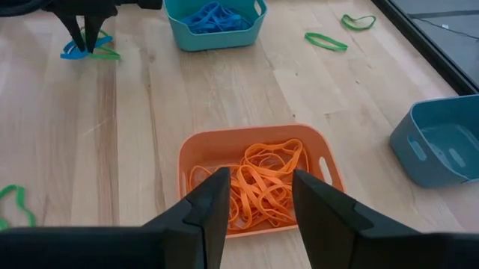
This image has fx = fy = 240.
Please say whether the teal basket at pixel (x=191, y=42) lies to the right of the robot's hand. Return a boolean.

false

I need the approach-axis distance from the fingertips to the teal basket at pixel (x=191, y=42). Roughly is fine.

30 cm

Is the turquoise-blue basket at pixel (x=432, y=154) less than 40 cm from the gripper's fingertips? Return a boolean.

true

Quick one: is the orange basket at pixel (x=213, y=149) leftward of the tool tip? Return a boolean.

true

Forward distance along the tool axis, fingertips to the orange basket at pixel (x=213, y=149)? Roughly is fine.

15 cm

